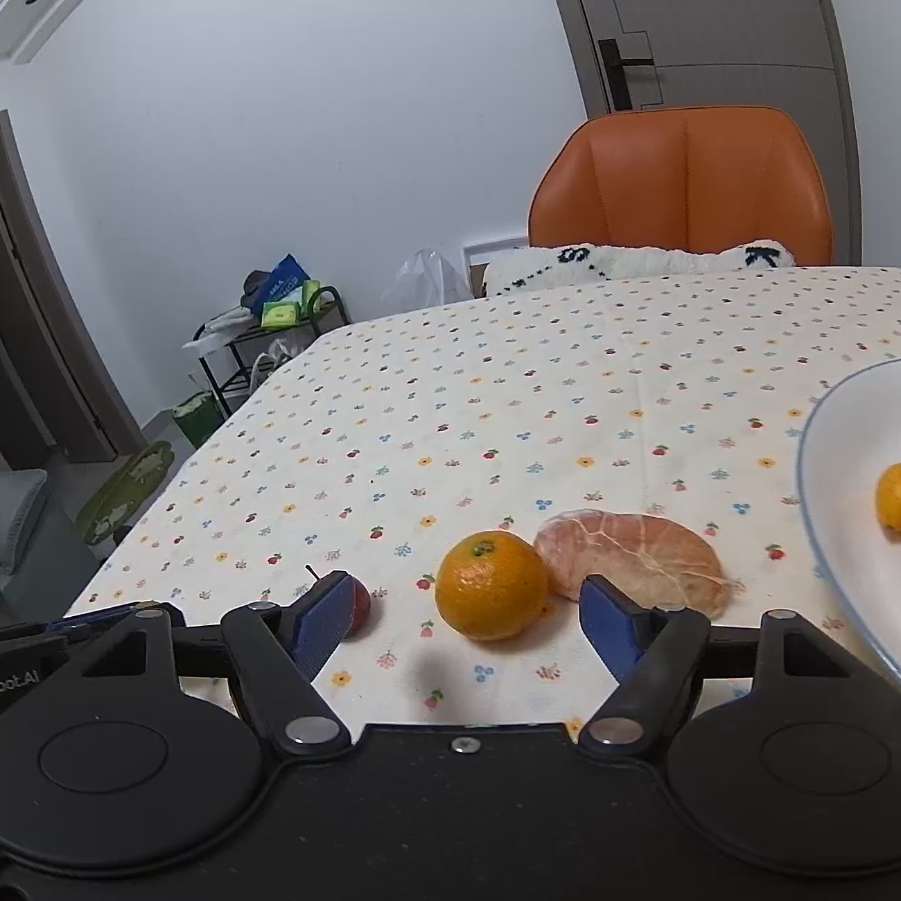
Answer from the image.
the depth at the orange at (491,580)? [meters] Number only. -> 0.166
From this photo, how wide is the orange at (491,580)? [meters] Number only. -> 0.039
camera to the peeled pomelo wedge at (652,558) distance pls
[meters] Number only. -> 0.168
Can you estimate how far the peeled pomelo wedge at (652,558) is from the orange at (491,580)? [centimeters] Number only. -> 5.6
